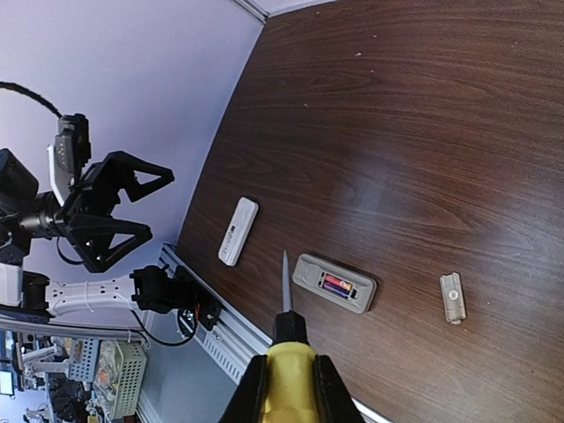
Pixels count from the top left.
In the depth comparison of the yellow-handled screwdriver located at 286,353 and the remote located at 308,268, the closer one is the yellow-handled screwdriver.
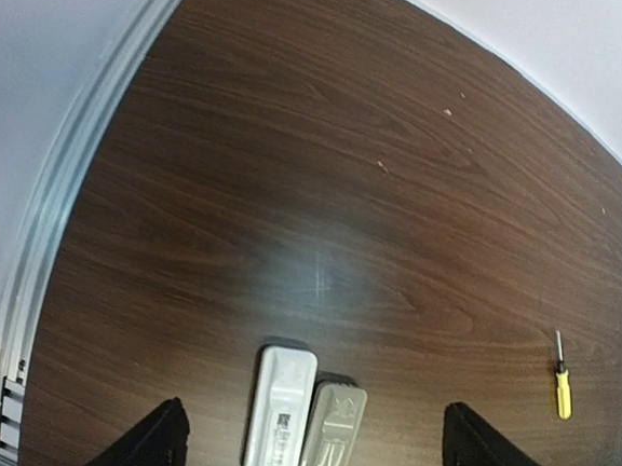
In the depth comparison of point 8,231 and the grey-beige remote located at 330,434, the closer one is point 8,231.
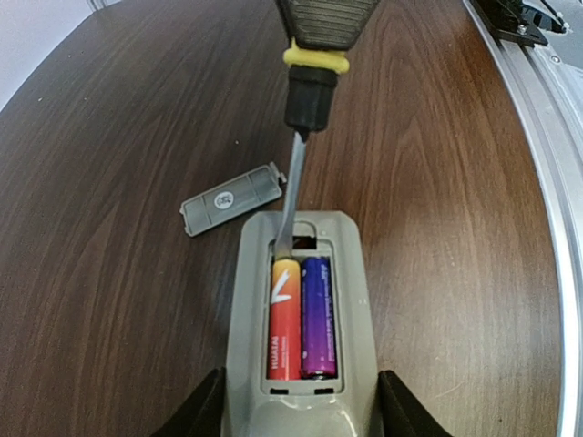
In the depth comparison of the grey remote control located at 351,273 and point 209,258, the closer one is the grey remote control located at 351,273.
